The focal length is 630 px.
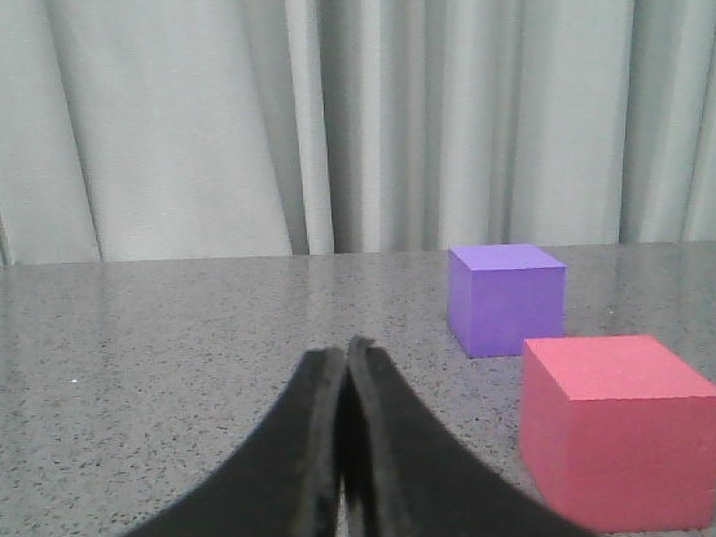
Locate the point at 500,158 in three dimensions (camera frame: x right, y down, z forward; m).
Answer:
(0.156, -0.121, 0.697)

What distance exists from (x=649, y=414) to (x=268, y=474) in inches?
8.35

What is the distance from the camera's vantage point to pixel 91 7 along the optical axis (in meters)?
0.60

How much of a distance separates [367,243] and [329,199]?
0.07 meters

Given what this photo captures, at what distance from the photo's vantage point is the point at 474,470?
2.99 inches

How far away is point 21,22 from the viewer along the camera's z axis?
579mm

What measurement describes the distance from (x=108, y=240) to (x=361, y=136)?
0.29m

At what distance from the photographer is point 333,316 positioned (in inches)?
19.51

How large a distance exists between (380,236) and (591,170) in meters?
0.23

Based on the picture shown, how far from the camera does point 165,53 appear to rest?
0.61 metres

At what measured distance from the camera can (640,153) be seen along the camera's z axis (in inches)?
26.92

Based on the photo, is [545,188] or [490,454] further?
[545,188]

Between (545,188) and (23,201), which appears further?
(545,188)

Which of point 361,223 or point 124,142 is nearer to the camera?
point 124,142

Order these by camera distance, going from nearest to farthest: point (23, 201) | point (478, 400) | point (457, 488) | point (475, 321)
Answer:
point (457, 488)
point (478, 400)
point (475, 321)
point (23, 201)

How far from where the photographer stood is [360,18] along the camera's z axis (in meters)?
0.62

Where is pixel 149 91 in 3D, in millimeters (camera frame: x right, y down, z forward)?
(-206, -176, 620)

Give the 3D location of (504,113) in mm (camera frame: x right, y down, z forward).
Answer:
(157, -167, 681)

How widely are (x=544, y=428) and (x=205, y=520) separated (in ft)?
0.78

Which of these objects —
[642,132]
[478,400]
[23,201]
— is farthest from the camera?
[642,132]

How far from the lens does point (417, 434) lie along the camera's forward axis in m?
0.09

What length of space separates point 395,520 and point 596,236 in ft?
2.23

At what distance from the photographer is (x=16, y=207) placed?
2.079ft
